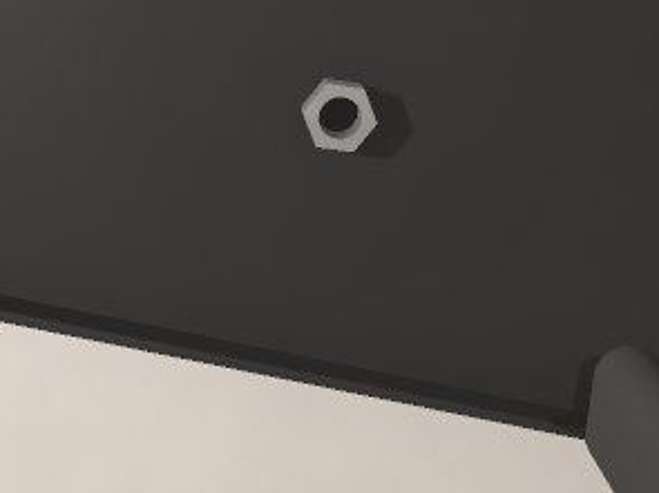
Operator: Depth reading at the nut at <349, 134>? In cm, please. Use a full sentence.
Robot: From the lens, the nut at <349, 134> is about 24.6 cm away.
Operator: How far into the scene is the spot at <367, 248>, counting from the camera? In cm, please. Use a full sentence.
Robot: From the viewpoint of this photo, the spot at <367, 248> is 26.8 cm away.
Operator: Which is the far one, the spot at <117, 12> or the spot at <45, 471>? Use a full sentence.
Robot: Of the two, the spot at <117, 12> and the spot at <45, 471>, the farther is the spot at <45, 471>.
